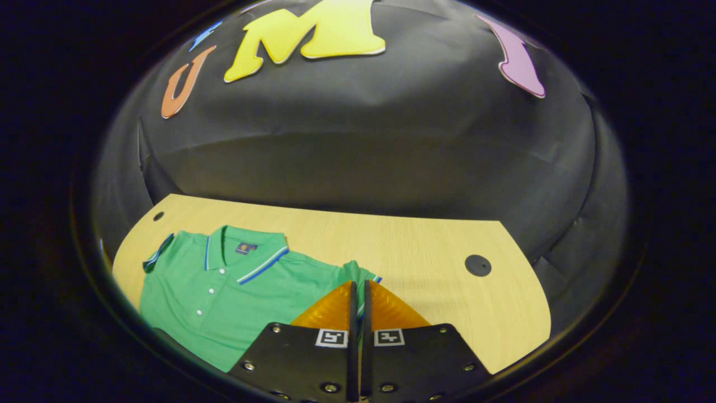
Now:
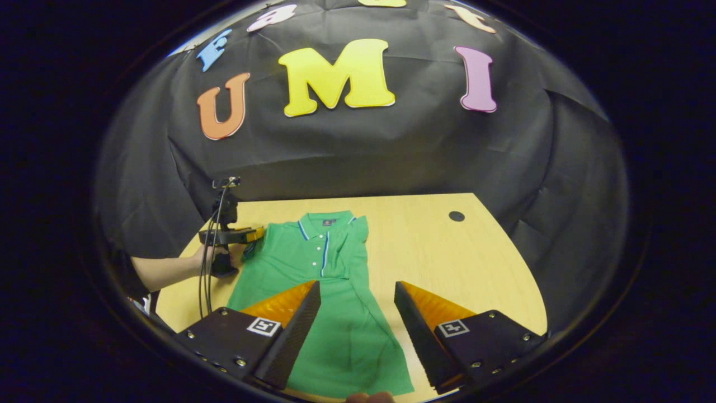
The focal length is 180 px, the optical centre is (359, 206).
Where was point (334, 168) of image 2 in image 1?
[272, 157]
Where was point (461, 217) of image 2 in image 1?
[485, 267]
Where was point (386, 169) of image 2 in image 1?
[358, 165]
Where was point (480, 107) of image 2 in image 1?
[527, 85]
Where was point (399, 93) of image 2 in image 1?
[393, 40]
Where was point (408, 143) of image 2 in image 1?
[404, 118]
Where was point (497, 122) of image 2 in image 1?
[543, 117]
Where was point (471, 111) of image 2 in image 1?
[514, 86]
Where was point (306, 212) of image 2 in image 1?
[225, 224]
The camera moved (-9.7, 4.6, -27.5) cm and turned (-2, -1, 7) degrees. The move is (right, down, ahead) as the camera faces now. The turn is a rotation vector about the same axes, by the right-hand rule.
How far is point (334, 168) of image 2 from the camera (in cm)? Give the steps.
Same point in image 1: (272, 157)
Lens distortion: too large to triangulate
Depth by eye ~ 59.1 cm
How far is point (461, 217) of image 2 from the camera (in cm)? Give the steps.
Same point in image 1: (485, 267)
Lens distortion: too large to triangulate
Depth by eye ~ 50.6 cm
